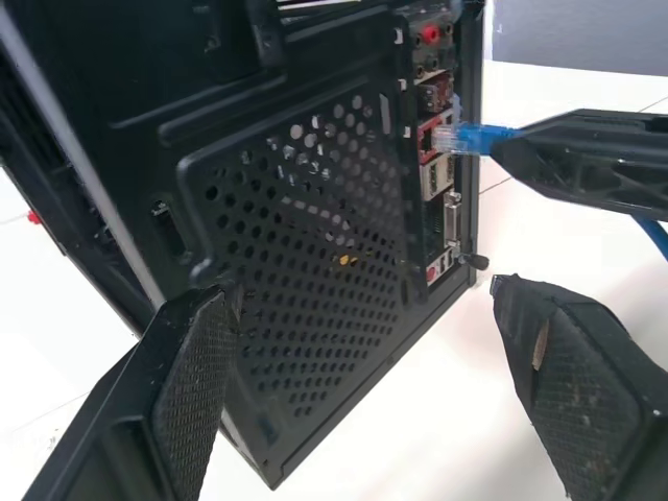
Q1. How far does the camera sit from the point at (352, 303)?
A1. 19.3cm.

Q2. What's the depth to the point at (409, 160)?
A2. 18.8cm.

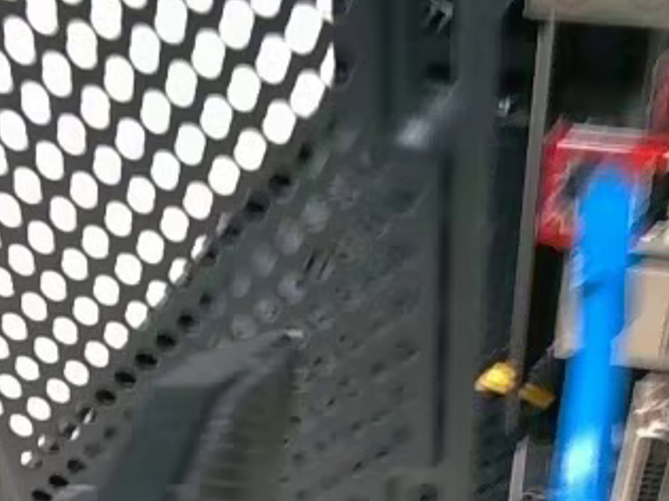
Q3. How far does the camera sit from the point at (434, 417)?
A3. 16.3cm.

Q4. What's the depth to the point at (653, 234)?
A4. 13.5cm.

